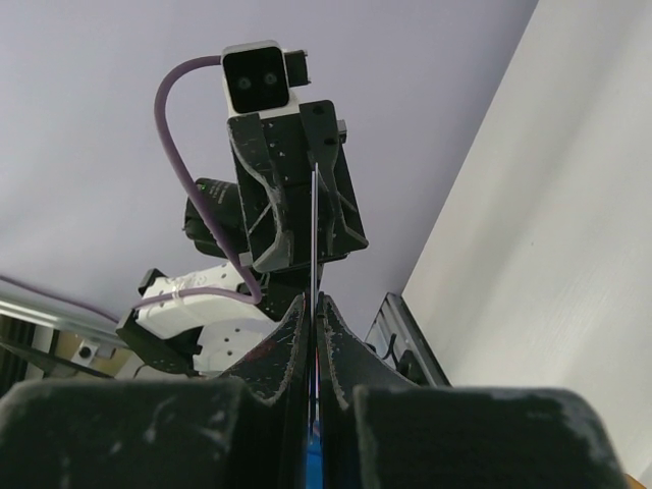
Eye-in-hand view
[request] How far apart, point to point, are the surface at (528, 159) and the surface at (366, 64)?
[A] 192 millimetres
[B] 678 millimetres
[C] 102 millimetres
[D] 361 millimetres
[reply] D
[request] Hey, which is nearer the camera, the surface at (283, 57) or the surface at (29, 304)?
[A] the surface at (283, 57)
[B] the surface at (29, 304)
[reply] A
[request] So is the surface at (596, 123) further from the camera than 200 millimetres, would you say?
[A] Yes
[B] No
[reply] A
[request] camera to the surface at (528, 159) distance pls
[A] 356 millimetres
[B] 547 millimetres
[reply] B
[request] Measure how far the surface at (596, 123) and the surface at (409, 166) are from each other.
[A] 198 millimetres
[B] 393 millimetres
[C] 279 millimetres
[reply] B
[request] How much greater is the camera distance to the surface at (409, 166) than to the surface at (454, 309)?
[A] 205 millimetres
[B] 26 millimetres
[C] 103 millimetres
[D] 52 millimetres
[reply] A
